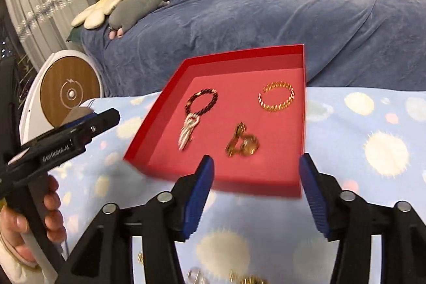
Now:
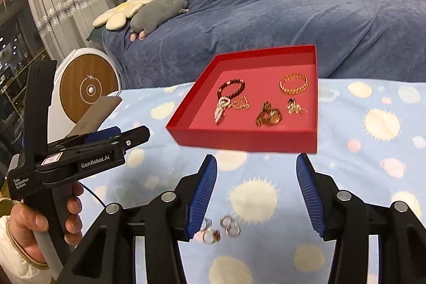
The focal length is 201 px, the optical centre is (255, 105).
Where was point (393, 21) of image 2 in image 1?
[392, 11]
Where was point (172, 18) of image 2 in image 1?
[152, 12]
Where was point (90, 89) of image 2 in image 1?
[71, 94]
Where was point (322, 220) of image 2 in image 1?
on the gripper
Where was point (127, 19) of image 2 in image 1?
[105, 15]
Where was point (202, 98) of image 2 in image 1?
[169, 113]
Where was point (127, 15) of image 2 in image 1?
[105, 11]
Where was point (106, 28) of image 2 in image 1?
[85, 27]
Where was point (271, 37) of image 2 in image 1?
[255, 30]
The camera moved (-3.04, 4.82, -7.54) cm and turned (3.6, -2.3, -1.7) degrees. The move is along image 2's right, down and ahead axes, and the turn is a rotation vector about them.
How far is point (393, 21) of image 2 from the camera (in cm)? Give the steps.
Same point in image 1: (392, 11)
Lens distortion: too large to triangulate
Depth by eye ~ 59.4 cm
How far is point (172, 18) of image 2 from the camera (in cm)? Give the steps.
Same point in image 1: (152, 12)
Lens distortion: too large to triangulate
Depth by eye ~ 115.6 cm
